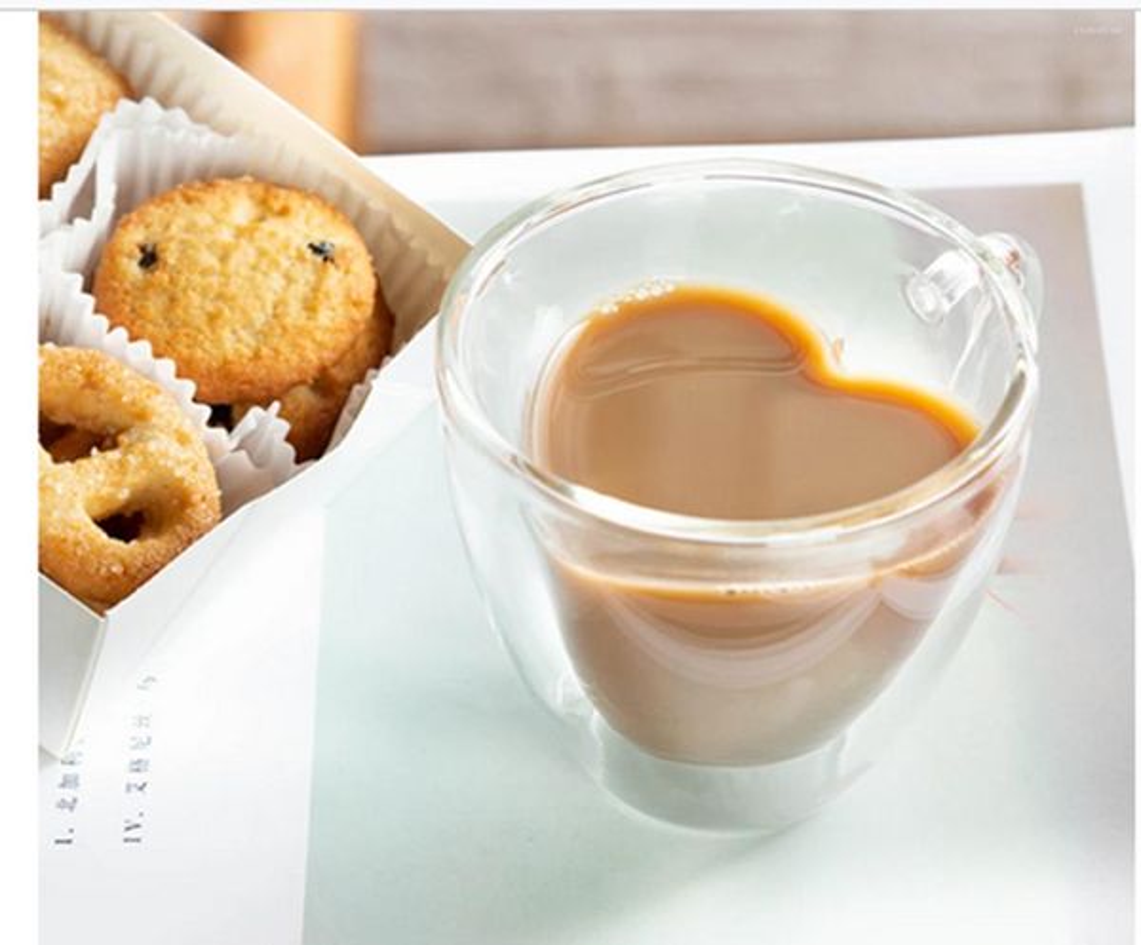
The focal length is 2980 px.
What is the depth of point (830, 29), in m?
0.796
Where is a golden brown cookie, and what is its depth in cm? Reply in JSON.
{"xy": [238, 286], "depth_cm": 53.9}
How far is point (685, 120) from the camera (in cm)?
74.2
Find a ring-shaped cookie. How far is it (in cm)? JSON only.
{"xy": [115, 476], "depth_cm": 50.8}
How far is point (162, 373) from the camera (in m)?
0.527
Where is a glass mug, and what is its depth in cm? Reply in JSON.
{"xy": [734, 599], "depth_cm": 44.0}
